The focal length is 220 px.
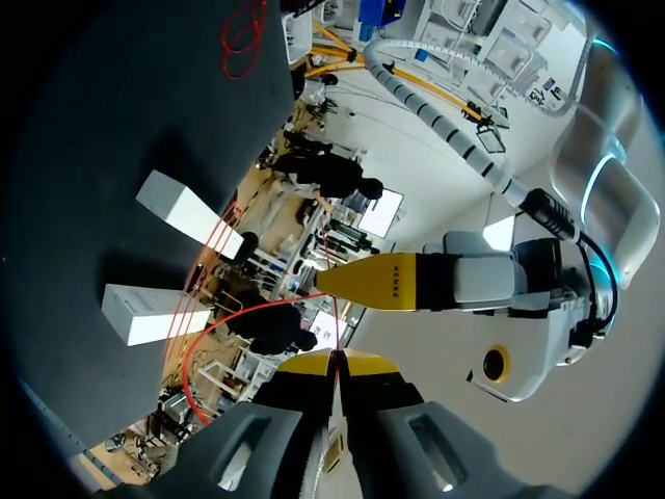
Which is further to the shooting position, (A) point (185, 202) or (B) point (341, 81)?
(B) point (341, 81)

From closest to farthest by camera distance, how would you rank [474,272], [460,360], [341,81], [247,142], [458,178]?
[474,272] < [247,142] < [460,360] < [341,81] < [458,178]

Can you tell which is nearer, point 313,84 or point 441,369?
point 313,84

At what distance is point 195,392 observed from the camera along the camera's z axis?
2031mm

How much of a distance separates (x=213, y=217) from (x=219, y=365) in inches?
135.59

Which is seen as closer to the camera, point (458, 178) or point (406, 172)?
point (458, 178)

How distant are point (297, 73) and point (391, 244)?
5618mm

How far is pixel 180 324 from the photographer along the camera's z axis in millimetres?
364

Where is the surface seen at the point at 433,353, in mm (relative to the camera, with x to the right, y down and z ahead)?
(1182, 1228, 2322)

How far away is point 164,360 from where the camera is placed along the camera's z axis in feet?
1.51

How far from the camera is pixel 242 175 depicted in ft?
1.82

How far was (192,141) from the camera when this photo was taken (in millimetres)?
316

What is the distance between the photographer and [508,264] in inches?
3.10

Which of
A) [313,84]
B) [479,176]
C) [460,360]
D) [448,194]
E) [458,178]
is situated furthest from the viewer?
[448,194]

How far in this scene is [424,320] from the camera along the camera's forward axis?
3.03 meters

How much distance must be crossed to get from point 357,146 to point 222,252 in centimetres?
318.4

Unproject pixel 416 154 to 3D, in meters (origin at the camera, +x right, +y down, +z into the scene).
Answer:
(1.085, -1.390, 2.686)

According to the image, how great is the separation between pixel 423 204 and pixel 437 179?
2.933ft

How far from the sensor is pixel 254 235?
4.019 ft

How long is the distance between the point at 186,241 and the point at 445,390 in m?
2.40

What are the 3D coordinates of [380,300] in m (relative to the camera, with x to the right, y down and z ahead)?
(0.019, 0.021, 0.094)

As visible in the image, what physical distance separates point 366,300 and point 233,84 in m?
0.49

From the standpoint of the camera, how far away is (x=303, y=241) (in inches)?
77.86
